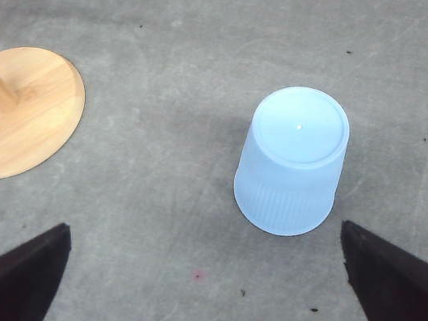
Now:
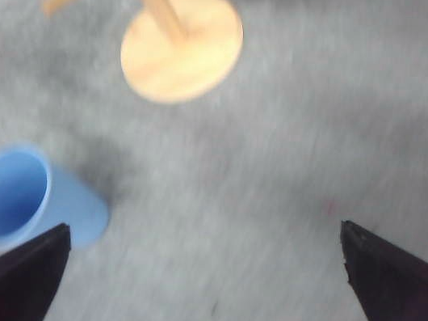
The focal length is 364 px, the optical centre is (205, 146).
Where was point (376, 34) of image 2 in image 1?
[216, 79]
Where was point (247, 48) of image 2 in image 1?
[90, 105]
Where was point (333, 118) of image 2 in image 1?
[188, 168]
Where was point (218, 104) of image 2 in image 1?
[63, 171]
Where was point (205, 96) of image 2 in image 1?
[46, 164]
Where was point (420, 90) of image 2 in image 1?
hidden
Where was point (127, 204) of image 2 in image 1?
out of view
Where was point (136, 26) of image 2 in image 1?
out of view
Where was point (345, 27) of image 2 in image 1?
[186, 75]
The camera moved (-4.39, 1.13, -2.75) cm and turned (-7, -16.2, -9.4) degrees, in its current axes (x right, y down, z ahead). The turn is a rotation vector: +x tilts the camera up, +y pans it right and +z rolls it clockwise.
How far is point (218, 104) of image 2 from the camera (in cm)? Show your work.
Same point in image 1: (63, 171)
Lens distortion: small
Without the rotation = (63, 171) rotated by (7, 16.2, 9.4) degrees = (173, 112)
Parallax in x = 173 - 218 = -45 px
Pixels from centre = 173 - 205 = -32 px
Depth = (focal length × move right - pixels from centre × move ahead) / parallax = (364 × (-4.39) - (-32) × (-2.75)) / (-45) = (-1597.96 - 88) / (-45) = -1685.96 / (-45) = 37.5 cm
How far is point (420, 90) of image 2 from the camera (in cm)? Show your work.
Same point in image 1: hidden, so can't triangulate
Depth by eye ≈ 33.1 cm
